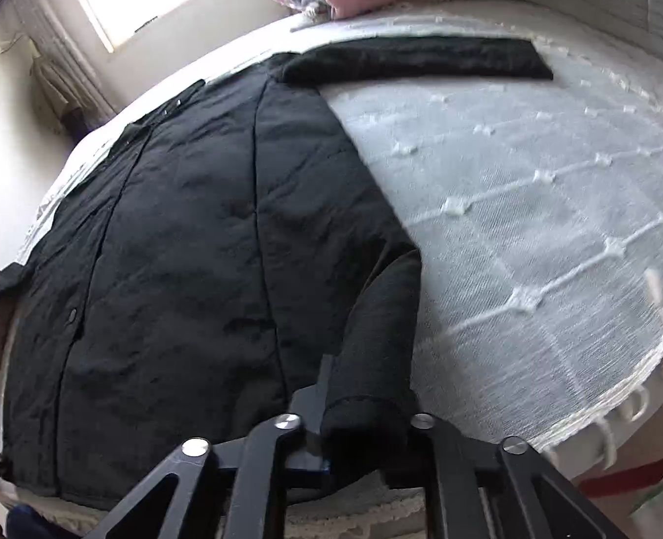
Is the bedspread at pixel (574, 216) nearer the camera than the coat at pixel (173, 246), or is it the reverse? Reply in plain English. In the depth comparison of the bedspread at pixel (574, 216) and the coat at pixel (173, 246), the closer one is the bedspread.
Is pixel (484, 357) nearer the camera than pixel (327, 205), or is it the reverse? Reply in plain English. Depth-wise, of pixel (484, 357) and pixel (327, 205), the nearer is pixel (484, 357).
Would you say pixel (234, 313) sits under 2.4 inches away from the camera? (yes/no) no
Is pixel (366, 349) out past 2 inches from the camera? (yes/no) yes
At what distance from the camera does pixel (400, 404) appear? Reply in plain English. Pixel (400, 404) has a depth from the camera of 2.9 inches.
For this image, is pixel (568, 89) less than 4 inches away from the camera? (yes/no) no
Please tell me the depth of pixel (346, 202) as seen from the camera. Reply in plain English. From where the picture was taken, pixel (346, 202) is about 6.4 inches away.
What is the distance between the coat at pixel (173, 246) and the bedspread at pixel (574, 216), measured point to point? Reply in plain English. A string stretched from the coat at pixel (173, 246) to the bedspread at pixel (574, 216) would measure 10.1 inches.
